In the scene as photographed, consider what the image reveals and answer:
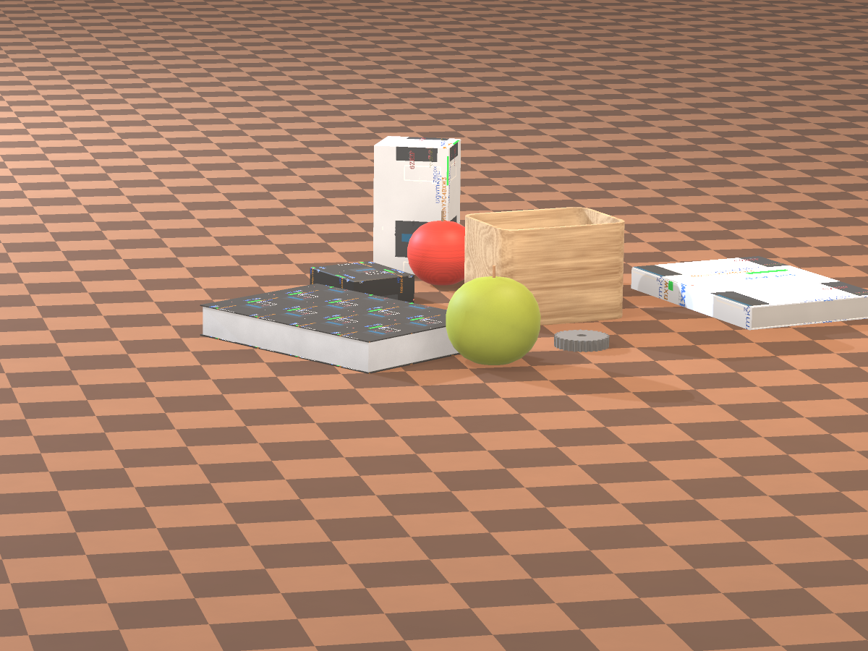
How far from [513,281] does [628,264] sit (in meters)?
0.490

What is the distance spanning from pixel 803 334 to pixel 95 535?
0.876 meters

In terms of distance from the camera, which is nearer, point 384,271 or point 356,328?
point 356,328

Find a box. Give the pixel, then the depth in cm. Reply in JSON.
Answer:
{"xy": [412, 192], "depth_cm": 290.6}

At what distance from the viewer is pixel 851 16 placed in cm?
536.2

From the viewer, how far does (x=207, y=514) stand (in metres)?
2.061

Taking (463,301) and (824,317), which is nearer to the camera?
(463,301)

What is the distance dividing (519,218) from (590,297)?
11.2cm

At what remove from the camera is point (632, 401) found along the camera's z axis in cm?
240.9

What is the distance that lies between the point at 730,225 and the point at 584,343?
0.673 meters

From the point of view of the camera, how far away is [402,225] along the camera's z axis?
114.74 inches

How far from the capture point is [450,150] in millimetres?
2901

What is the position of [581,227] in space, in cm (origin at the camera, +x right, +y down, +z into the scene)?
(13.3, -8.8, 269.2)

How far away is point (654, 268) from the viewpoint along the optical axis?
9.372 feet

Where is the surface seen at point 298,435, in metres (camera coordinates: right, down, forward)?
(-0.104, 0.084, 2.283)

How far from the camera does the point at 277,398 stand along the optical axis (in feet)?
7.880

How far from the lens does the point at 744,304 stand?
269.4 cm

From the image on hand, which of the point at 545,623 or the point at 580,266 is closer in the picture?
the point at 545,623

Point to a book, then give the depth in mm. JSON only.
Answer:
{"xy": [753, 292], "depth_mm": 2747}
